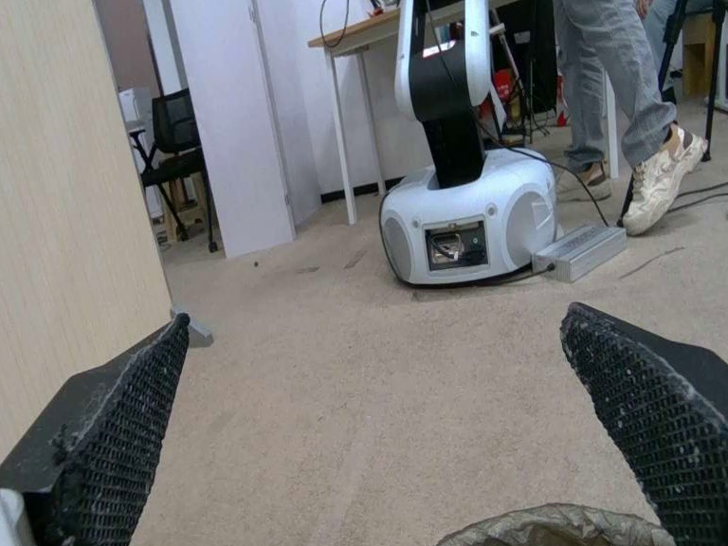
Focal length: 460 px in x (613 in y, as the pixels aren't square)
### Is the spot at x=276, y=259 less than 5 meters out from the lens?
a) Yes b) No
a

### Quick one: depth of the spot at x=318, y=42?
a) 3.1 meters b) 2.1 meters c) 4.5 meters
b

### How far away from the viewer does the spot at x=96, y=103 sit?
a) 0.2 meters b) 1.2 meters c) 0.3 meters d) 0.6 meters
b

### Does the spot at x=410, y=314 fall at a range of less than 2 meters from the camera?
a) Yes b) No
a

